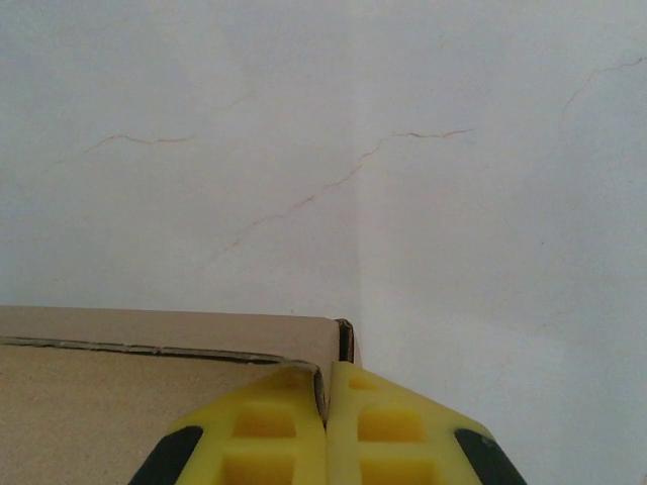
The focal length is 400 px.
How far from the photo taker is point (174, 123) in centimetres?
34.3

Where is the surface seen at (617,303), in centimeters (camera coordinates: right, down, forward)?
(18.9, 3.9, 25.2)

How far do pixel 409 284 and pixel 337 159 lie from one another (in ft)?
0.371

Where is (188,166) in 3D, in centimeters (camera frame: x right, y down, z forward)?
(-10.9, -6.3, 32.6)

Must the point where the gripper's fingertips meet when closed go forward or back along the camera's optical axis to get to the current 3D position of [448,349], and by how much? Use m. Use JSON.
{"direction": "forward", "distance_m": 0.160}

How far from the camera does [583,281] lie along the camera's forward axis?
0.259 metres

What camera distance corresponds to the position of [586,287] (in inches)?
10.12

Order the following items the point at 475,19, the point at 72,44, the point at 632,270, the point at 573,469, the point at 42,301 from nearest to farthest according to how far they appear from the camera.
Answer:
the point at 573,469
the point at 632,270
the point at 42,301
the point at 475,19
the point at 72,44

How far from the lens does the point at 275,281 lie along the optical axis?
11.14 inches

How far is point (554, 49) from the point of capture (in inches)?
12.75

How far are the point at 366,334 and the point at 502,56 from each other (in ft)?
0.841

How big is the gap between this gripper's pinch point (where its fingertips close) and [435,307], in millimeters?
186

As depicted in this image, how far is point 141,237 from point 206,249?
56 millimetres

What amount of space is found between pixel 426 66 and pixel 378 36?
2.09 inches

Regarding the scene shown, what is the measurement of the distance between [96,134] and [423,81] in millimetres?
287

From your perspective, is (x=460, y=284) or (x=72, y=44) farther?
(x=72, y=44)

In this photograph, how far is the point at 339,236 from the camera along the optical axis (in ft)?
0.949

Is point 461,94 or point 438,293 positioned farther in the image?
point 461,94

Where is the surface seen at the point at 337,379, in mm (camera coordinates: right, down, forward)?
(3, 28, 82)

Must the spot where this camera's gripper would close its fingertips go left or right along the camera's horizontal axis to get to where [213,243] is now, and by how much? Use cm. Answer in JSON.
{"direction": "left", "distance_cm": 8.2}

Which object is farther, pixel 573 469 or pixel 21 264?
pixel 21 264

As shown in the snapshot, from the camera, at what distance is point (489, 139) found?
0.302 metres

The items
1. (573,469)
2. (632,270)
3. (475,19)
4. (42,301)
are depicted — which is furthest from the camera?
(475,19)

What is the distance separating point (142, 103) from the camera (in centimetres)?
35.5

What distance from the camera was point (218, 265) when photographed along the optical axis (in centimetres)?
29.2

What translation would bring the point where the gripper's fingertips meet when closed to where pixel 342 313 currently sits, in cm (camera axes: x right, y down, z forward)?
(1.3, 1.5, 17.6)

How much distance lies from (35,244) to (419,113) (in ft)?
1.067
